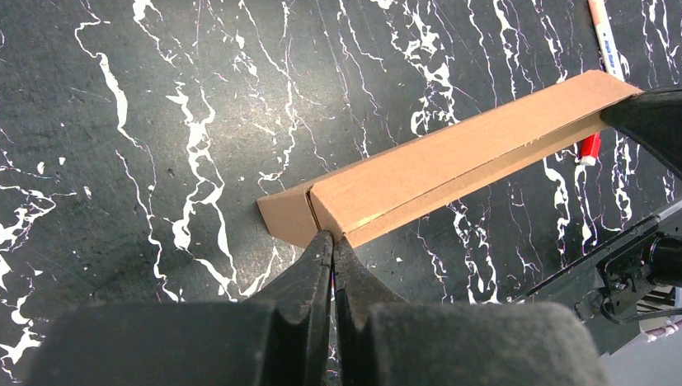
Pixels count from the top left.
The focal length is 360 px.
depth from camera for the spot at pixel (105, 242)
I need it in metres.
0.231 metres.
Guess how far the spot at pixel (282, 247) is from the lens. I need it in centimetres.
27.6 centimetres.
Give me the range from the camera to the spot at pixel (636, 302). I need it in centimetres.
44.1 centimetres.
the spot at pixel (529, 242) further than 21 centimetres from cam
Yep.
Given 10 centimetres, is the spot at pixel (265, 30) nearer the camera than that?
Nope.
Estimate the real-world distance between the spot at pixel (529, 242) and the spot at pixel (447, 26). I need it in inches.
9.3 inches.
